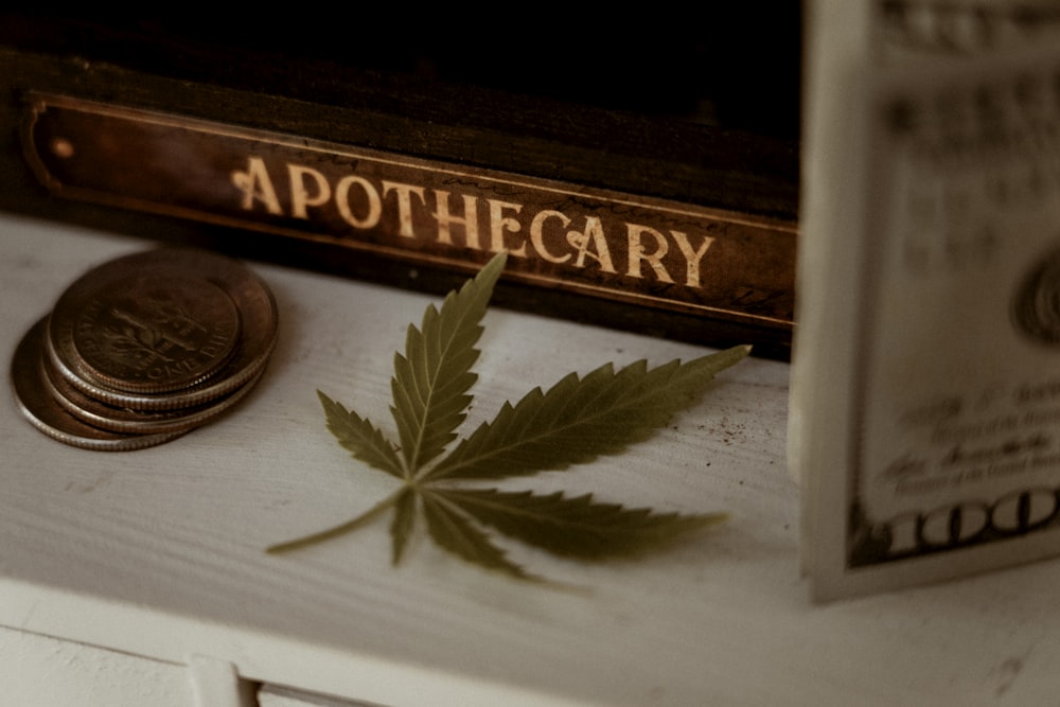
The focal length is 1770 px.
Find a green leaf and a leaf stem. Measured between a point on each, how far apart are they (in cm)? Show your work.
Green leaf: pixel (581, 420), depth: about 18.2 cm
Leaf stem: pixel (337, 528), depth: about 17.7 cm
Difference across the image: about 2.7 cm
Depth difference = 18.2 - 17.7 = 0.5 cm
Total distance = sqrt(difference across the image^2 + depth difference^2) = sqrt(2.7^2 + 0.5^2) = 2.7 cm
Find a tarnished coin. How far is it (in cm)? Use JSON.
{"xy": [169, 267], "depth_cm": 19.9}
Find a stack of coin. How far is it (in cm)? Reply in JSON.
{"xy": [144, 350], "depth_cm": 18.8}
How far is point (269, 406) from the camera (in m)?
0.19
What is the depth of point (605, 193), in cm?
18.4
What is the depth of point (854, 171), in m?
0.14
